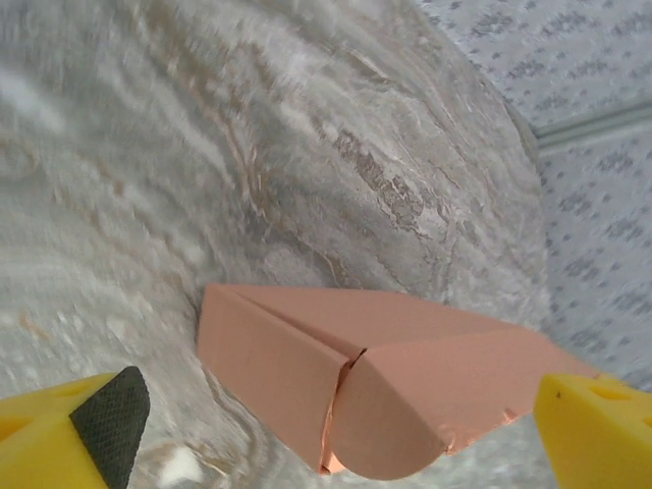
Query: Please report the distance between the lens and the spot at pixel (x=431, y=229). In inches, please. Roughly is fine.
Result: The spot at pixel (x=431, y=229) sits about 15 in away.
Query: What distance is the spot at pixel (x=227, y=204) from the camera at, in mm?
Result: Looks like 231 mm.
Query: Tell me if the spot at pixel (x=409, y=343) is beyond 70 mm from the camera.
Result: Yes
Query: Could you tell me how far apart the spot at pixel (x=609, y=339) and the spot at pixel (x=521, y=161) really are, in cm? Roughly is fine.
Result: Around 31 cm.
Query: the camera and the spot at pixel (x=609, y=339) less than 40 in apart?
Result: Yes
